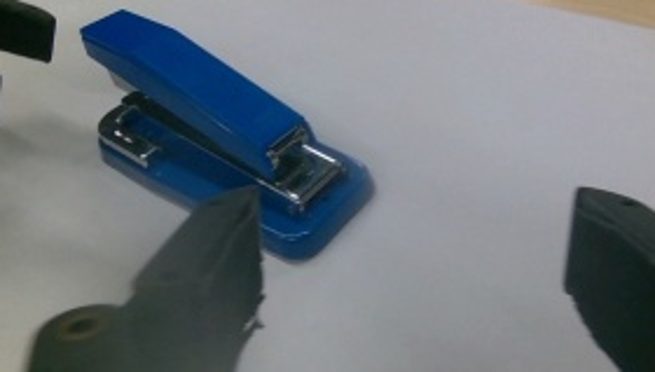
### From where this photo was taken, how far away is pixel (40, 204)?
Approximately 23.1 centimetres

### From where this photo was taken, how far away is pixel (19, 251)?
Approximately 21.2 centimetres

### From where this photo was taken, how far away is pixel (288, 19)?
Approximately 32.8 centimetres

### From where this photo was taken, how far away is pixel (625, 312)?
Approximately 7.7 centimetres

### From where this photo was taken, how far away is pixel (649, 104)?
Approximately 21.4 centimetres

